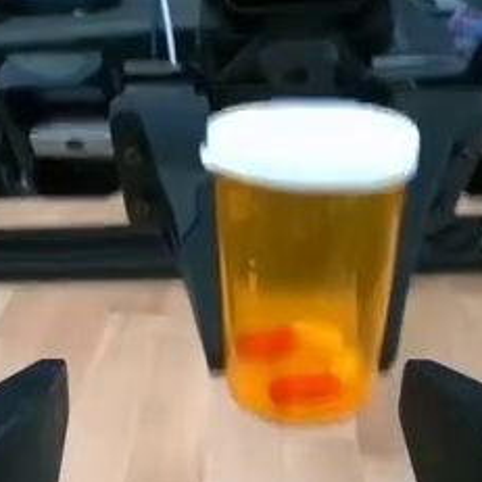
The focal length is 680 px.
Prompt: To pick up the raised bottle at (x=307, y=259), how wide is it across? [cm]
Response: 4.0

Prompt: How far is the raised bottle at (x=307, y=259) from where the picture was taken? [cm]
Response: 13.3

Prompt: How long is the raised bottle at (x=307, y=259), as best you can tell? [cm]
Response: 7.2

